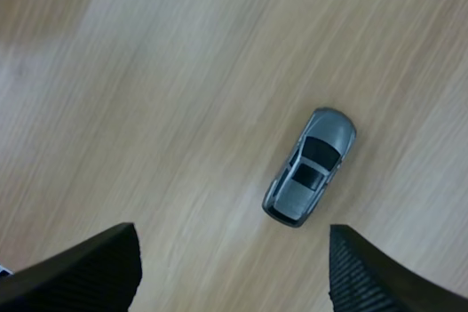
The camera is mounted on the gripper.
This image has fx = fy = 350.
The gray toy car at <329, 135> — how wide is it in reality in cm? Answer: Approx. 2.4 centimeters.
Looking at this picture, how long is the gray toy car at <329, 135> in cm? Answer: Approx. 6.7 centimeters.
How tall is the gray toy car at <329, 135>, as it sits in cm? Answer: Approx. 2.1 centimeters.
